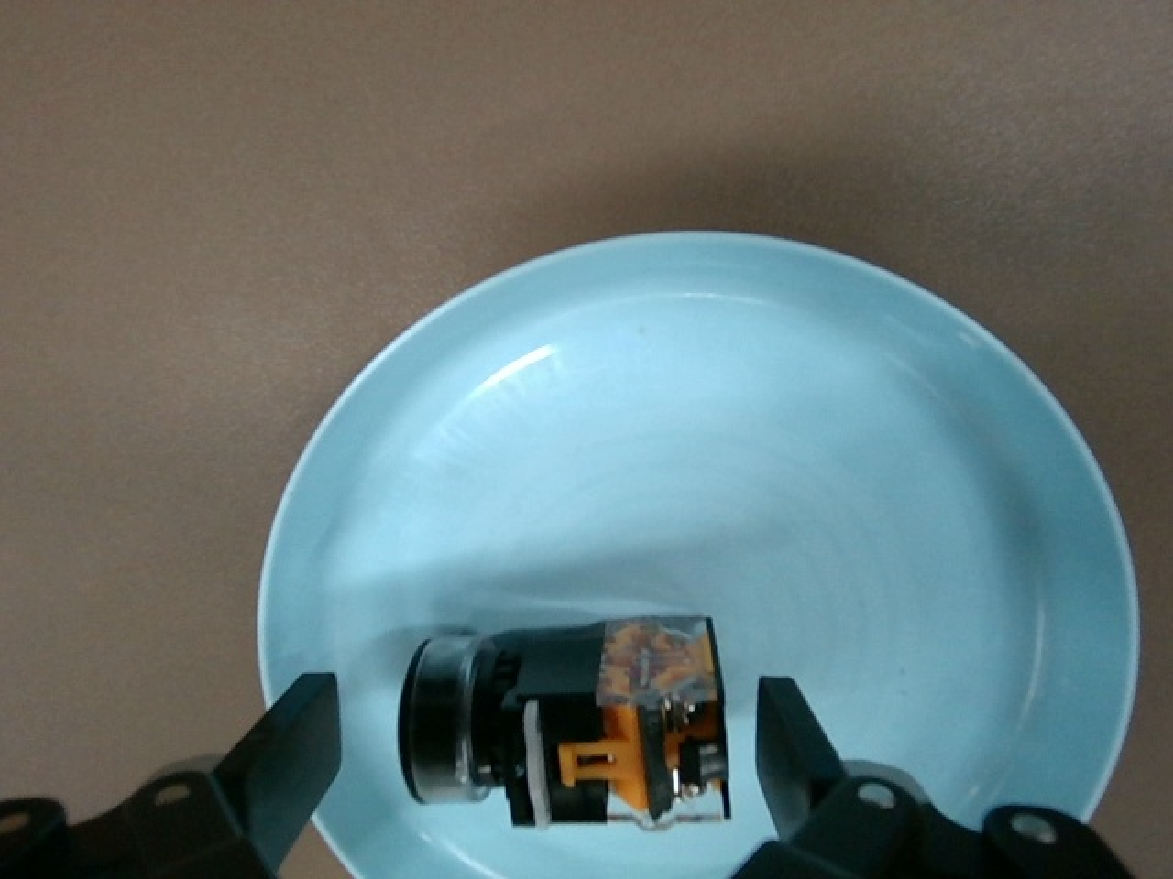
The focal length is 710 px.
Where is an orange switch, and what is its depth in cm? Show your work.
Pixel: (585, 729)
Edges: (397, 735), (725, 718)
Apparent size = √((725 − 397)² + (735 − 718)²) = 328 px
Physical size ≈ 6.6 cm
Depth = focal length × physical size ÷ apparent size = 710 × 6.6 ÷ 328 = 14.3 cm
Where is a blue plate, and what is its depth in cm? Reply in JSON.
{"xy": [864, 477], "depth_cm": 15.4}
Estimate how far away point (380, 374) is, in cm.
14.5
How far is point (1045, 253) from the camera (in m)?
0.149
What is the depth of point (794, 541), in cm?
15.9
